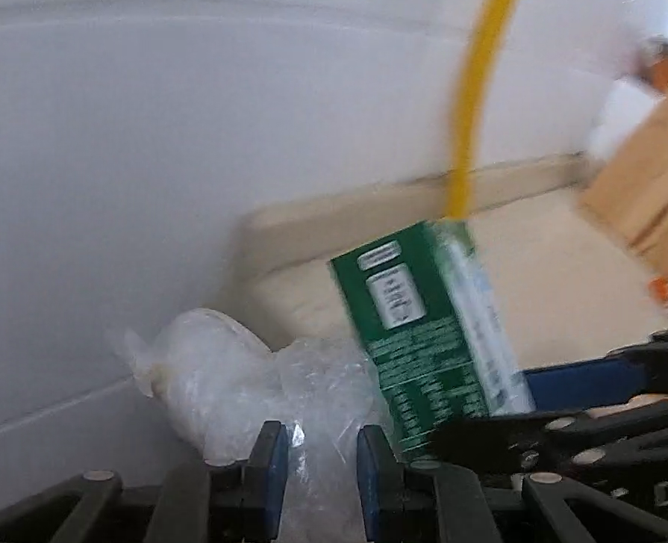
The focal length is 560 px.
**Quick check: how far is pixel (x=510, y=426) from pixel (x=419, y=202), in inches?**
12.4

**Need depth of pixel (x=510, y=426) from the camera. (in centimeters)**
14.9

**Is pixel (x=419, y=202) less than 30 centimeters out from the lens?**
no

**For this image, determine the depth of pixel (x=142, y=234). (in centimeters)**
29.4

